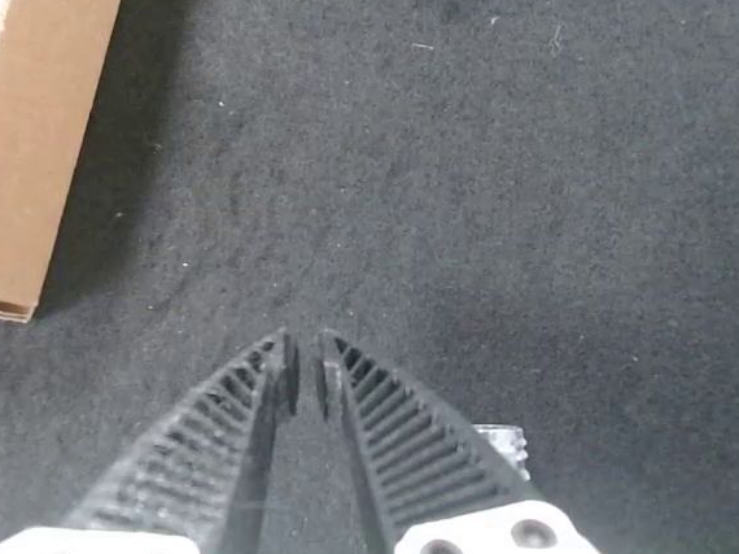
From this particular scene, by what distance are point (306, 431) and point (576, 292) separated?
0.090 meters

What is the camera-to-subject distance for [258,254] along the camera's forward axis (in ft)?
0.603

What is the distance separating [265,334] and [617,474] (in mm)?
108

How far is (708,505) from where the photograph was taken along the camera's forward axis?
0.164m

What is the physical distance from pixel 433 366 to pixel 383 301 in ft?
0.080

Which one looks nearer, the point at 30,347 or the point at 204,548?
the point at 204,548

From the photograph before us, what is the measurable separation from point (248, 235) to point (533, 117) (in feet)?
0.320

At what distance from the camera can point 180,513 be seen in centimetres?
8.2

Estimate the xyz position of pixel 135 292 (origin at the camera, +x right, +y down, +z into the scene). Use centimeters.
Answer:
(-7.4, 0.5, 18.4)

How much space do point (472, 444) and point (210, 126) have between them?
14.2 centimetres

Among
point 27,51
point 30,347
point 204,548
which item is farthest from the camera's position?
point 30,347

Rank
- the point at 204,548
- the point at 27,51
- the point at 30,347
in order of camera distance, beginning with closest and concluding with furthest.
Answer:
the point at 204,548
the point at 27,51
the point at 30,347

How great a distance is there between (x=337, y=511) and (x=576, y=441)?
70mm

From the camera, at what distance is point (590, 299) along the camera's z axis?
0.176 meters

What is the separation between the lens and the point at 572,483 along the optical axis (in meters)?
0.166

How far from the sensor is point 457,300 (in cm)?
17.8

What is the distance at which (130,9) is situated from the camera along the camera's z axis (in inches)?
7.97

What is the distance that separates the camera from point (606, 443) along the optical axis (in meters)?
0.168

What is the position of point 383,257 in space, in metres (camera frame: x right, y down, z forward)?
(0.004, -0.006, 0.181)

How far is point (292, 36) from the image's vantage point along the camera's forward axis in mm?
197

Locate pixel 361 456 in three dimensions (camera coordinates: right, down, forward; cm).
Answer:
(-0.1, 2.9, 9.7)

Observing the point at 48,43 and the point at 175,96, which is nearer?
the point at 48,43

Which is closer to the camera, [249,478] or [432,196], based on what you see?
[249,478]
